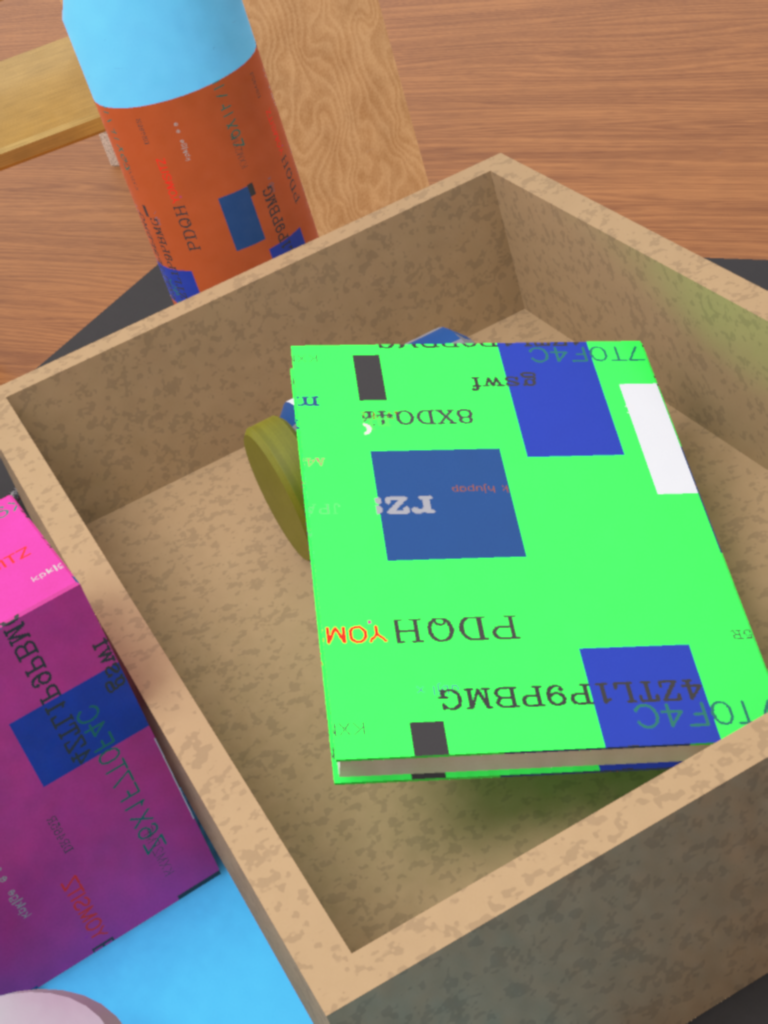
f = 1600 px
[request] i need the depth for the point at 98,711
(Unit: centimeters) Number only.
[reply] 46.6
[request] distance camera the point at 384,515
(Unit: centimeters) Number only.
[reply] 52.6
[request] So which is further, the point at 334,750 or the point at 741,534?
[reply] point at 741,534
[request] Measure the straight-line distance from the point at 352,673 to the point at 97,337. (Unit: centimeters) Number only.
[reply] 43.8
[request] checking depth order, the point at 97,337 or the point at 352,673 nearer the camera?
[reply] point at 352,673
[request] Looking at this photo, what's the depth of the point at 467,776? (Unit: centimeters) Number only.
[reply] 46.0
